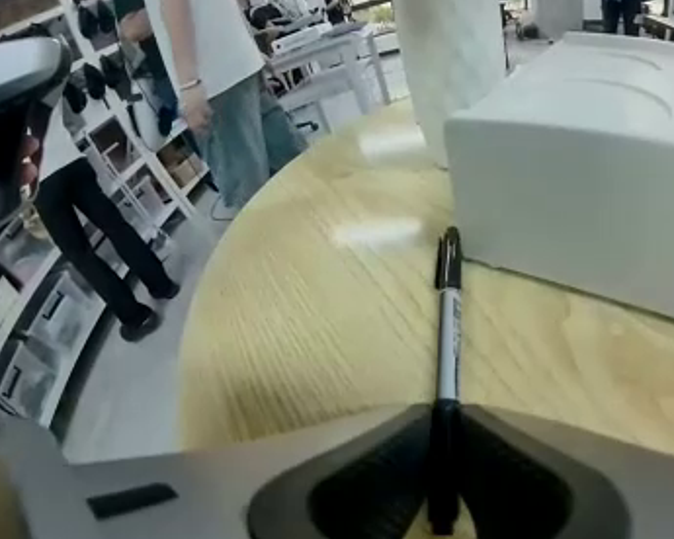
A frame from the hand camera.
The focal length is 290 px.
**the surface at (649, 225) vs the pen at (446, 336), which is further away**
The pen at (446, 336).

**From this vantage point, how far off is the table at (633, 377)?**
~7.5 centimeters.

